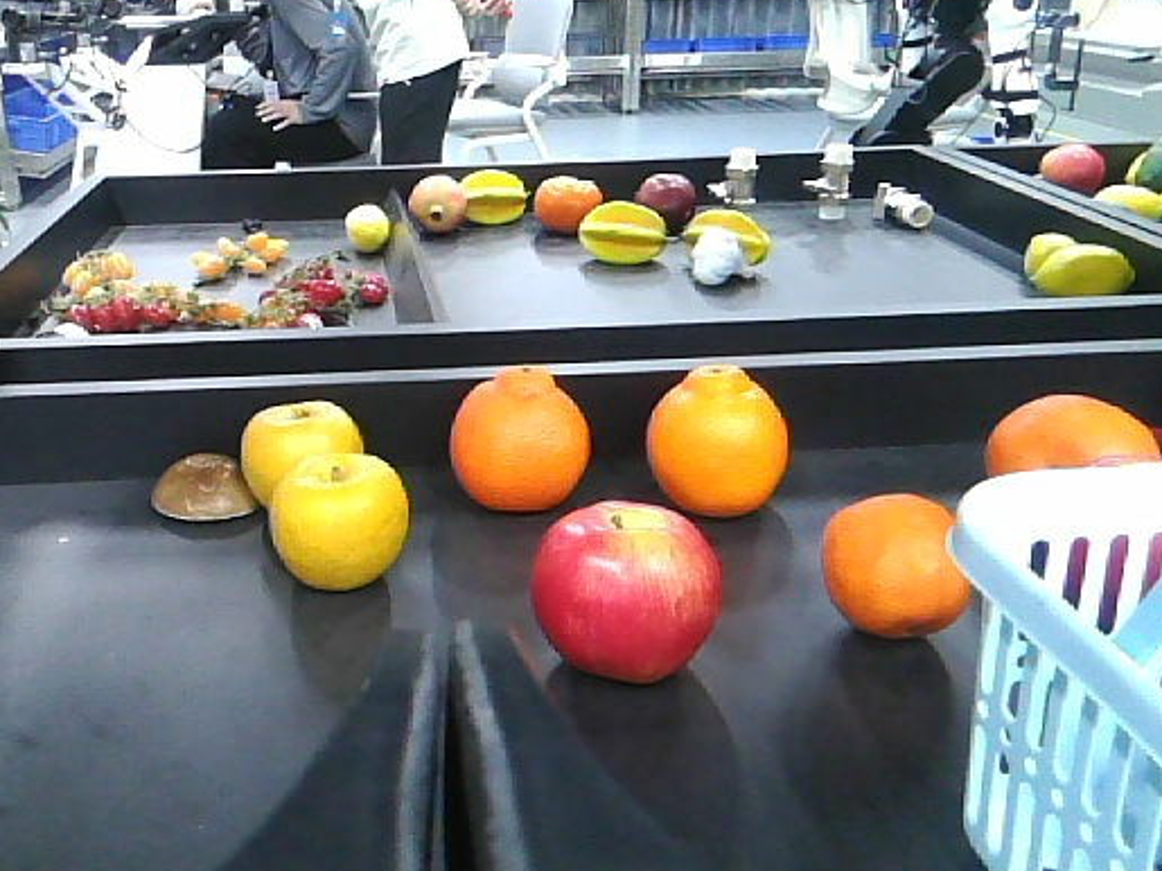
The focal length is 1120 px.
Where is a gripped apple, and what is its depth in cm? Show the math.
Pixel: (628, 574)
Edge pixels: (531, 592), (720, 592)
Span in pixels = 720 - 531 = 189 px
Actual span ≈ 9.5 cm
Depth = focal length · actual span / span in pixels = 1120 · 9.5 / 189 = 56.3 cm
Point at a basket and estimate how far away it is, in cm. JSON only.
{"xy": [1079, 556], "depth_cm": 45.3}
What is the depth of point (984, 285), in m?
1.244
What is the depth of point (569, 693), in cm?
57.7
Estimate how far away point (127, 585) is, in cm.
68.9
